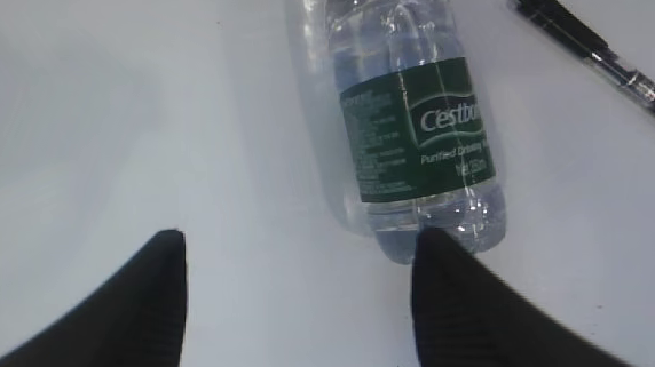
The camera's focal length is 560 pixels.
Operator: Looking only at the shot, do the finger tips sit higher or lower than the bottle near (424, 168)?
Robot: lower
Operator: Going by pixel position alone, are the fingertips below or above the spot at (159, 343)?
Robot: above
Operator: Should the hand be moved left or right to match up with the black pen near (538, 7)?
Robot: right
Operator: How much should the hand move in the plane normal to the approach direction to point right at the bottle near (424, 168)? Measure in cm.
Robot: 5.3 centimetres right, 2.9 centimetres down
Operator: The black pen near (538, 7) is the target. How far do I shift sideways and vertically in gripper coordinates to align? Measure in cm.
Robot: 12.3 centimetres right, 2.3 centimetres up
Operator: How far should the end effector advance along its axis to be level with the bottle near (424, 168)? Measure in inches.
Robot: 4.3 inches
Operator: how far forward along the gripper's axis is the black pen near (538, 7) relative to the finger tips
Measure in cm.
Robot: 18.8 centimetres
